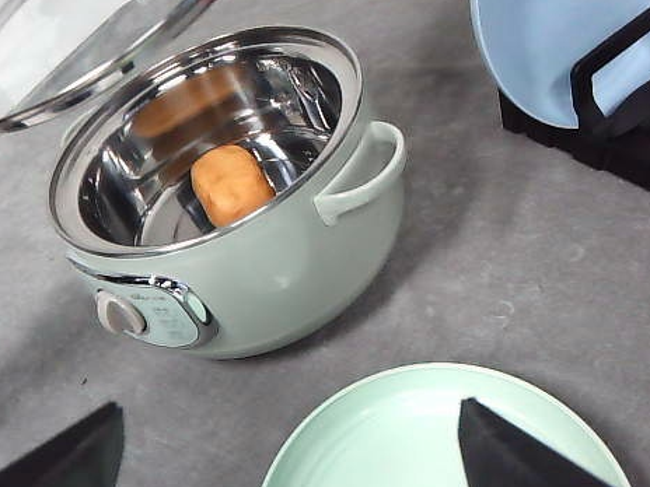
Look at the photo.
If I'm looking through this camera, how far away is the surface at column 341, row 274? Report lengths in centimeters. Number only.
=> 41
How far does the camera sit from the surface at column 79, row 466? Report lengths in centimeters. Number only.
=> 10
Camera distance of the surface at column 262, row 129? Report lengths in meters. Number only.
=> 0.54
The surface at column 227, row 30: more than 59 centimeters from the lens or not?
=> yep
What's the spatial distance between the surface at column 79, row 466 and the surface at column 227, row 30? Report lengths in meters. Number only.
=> 0.82
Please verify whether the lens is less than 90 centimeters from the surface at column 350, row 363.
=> yep
